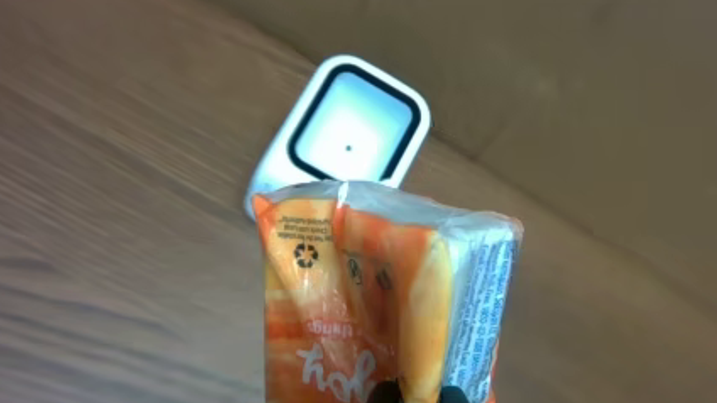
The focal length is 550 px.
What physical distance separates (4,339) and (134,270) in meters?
0.078

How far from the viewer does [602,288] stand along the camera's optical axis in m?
0.472

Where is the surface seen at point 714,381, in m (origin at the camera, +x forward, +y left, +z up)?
(0.459, -0.324, -0.165)

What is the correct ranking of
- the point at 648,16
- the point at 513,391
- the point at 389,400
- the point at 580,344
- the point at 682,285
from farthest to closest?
the point at 682,285
the point at 580,344
the point at 513,391
the point at 648,16
the point at 389,400

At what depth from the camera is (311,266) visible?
0.098m

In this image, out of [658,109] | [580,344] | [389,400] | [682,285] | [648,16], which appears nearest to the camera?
[389,400]

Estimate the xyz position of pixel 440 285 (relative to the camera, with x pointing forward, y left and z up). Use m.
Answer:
(0.081, -0.012, -0.013)

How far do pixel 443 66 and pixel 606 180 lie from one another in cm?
16.8

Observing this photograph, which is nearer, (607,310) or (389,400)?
(389,400)

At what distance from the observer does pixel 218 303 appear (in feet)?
1.259

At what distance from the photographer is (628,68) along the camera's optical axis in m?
0.365

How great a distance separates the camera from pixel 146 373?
1.161 feet

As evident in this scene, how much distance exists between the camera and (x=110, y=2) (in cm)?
46.9

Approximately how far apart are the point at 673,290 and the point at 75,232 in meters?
0.503

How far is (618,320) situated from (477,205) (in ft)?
0.531

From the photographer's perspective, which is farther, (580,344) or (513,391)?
(580,344)

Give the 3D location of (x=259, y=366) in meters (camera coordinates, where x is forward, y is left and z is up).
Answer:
(0.371, 0.064, -0.109)

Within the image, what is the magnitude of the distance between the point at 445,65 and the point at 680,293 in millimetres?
315

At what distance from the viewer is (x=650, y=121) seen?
38.5cm

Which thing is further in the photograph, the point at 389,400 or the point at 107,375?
the point at 107,375

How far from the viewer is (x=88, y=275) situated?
0.371 metres

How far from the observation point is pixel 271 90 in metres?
0.474

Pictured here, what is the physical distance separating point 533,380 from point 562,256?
0.389 ft
